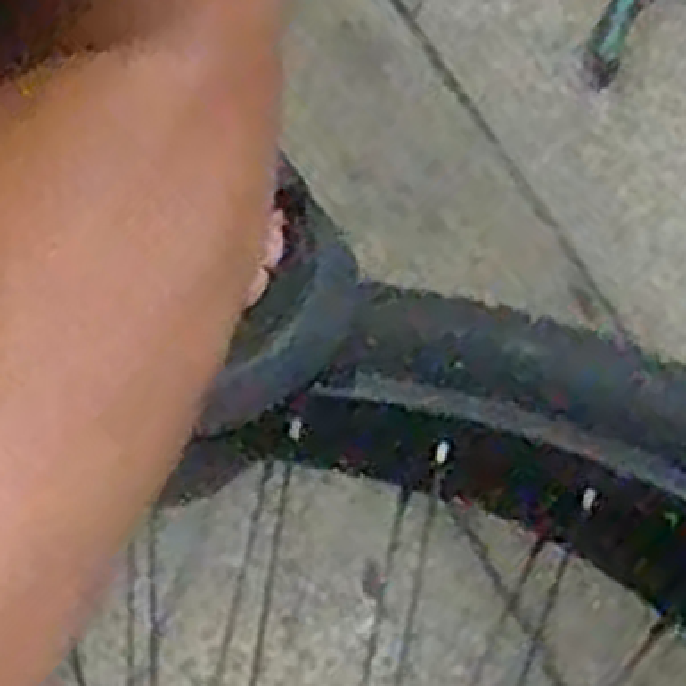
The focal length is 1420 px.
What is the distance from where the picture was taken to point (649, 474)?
51.4 cm

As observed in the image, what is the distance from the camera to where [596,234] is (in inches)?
23.72

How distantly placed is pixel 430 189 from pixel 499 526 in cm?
15.0

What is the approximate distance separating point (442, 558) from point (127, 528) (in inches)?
10.26

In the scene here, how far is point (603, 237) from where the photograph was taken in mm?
602

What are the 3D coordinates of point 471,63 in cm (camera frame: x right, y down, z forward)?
(5.6, -12.3, 63.3)

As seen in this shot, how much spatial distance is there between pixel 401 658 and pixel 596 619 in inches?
2.85

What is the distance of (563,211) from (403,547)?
163 mm

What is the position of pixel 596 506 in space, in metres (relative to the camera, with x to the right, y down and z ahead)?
(0.091, 0.060, 0.522)

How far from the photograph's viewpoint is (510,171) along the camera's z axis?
2.005ft

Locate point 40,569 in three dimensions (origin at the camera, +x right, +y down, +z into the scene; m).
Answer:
(-0.060, 0.045, 0.280)

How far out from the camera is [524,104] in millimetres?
625

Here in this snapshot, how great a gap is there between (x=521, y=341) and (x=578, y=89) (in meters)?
0.149

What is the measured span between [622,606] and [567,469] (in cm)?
5.4

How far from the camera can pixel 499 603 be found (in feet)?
1.750

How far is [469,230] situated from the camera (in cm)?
59.6

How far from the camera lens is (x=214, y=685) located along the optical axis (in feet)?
1.683

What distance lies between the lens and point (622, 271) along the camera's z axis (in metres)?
0.595
